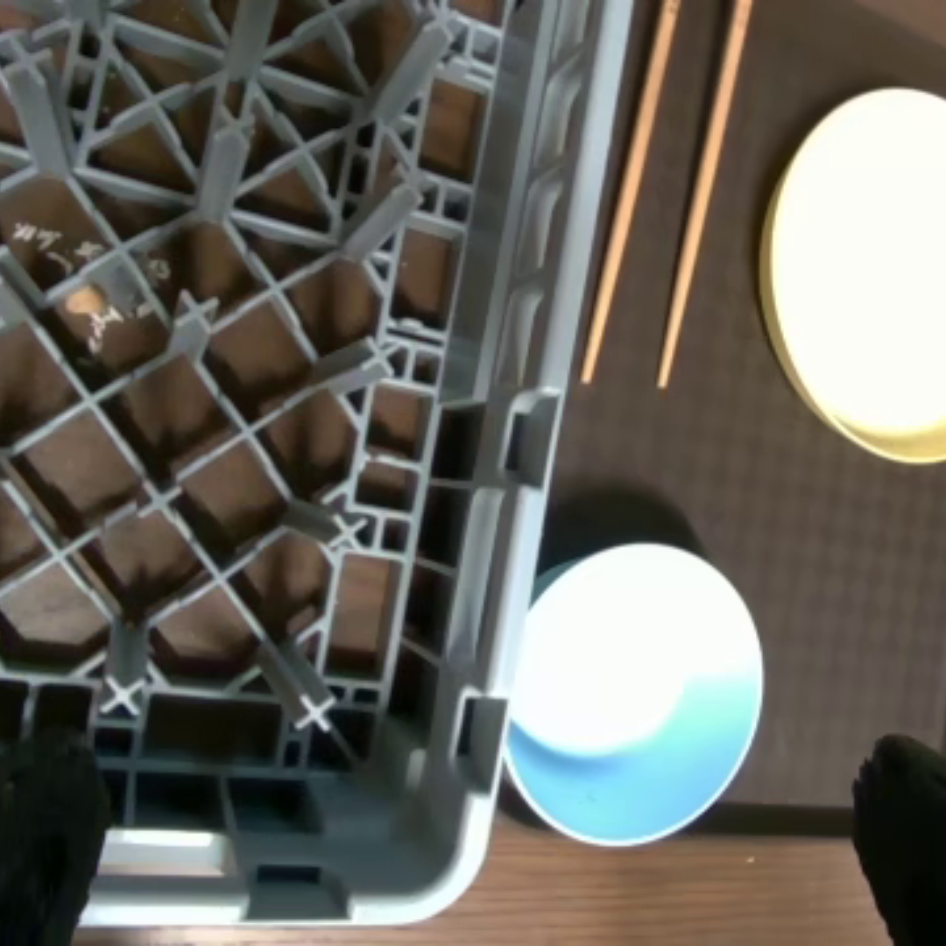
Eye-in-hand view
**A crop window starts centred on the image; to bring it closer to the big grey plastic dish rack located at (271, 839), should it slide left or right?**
Left.

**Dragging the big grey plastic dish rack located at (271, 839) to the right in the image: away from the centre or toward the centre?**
Toward the centre.

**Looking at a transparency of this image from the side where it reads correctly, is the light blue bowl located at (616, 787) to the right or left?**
Right.

